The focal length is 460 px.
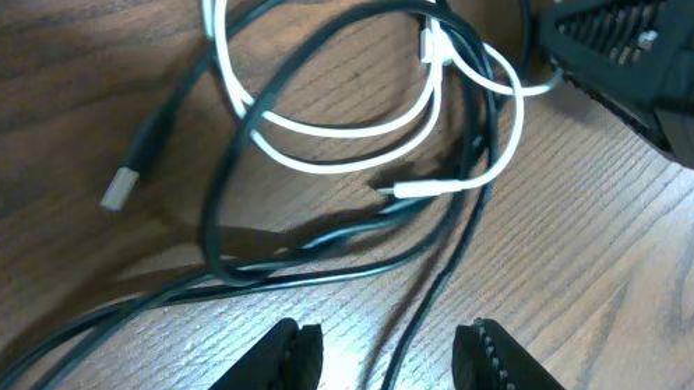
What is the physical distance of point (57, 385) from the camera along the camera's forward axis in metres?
0.142

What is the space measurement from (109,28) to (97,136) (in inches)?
1.39

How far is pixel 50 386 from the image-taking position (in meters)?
0.140

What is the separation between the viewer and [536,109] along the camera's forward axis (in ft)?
0.705

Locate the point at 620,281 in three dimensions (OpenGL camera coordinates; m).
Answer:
(0.145, -0.046, -0.227)

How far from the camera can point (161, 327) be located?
15.2cm

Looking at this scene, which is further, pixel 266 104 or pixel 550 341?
pixel 550 341

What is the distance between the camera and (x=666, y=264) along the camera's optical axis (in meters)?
0.242

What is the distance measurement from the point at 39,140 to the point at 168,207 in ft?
0.134

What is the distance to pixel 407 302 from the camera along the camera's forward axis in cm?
18.3

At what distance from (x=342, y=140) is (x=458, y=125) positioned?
2.18 inches

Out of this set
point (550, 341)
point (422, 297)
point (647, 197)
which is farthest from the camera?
point (647, 197)

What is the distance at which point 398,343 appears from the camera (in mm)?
181

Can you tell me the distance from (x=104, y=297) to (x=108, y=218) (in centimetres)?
2.4

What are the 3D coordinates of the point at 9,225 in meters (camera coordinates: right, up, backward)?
(-0.097, -0.009, -0.140)

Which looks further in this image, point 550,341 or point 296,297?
point 550,341

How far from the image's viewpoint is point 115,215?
15.0 centimetres

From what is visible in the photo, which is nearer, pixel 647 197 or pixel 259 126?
pixel 259 126

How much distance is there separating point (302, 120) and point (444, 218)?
0.236ft

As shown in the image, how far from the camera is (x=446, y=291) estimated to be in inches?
7.49

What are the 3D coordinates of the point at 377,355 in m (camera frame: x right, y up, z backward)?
(0.012, -0.062, -0.177)

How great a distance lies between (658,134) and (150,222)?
7.11 inches

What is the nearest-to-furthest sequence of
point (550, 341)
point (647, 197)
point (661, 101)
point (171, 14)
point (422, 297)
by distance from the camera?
point (661, 101) < point (171, 14) < point (422, 297) < point (550, 341) < point (647, 197)
